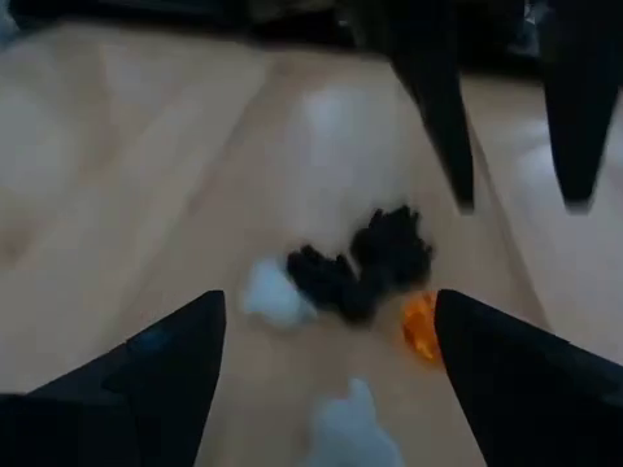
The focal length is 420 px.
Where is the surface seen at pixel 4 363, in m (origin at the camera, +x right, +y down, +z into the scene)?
(-0.085, 0.036, 0.111)

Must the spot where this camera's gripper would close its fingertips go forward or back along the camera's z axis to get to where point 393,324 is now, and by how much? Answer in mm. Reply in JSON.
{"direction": "forward", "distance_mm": 28}

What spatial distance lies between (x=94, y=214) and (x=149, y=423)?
12.4 cm

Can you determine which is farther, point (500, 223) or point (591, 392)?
point (500, 223)

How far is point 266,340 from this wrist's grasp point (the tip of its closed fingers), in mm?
29

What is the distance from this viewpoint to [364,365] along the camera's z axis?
12.5 centimetres

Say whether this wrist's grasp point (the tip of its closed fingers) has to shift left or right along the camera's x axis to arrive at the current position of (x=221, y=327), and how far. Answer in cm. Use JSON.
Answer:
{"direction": "left", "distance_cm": 2.6}

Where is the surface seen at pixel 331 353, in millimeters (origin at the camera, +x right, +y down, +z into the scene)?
(6, 36, 127)

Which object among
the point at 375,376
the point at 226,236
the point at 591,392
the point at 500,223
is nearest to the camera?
the point at 591,392

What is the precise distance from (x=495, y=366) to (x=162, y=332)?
63mm

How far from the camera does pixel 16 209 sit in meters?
0.161

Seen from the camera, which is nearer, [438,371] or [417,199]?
[438,371]

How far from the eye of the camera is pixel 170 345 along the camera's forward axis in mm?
72

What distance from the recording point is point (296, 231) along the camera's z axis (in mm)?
169

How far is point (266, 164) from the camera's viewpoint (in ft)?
0.674

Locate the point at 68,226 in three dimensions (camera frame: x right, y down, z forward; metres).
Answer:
(-0.094, -0.003, 0.156)

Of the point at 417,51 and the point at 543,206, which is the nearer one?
the point at 417,51

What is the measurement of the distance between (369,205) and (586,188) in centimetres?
7.9

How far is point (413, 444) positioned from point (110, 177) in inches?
6.27

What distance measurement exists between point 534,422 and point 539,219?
142mm

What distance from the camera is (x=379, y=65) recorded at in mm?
331

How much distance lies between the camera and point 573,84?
0.432ft

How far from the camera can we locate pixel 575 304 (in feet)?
0.504

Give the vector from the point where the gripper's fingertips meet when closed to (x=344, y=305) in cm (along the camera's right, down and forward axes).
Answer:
(0.5, 0.3, 2.3)

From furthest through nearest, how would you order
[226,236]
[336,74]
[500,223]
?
[336,74] > [500,223] > [226,236]

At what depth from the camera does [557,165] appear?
14.5 centimetres

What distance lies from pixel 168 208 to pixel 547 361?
0.145 metres
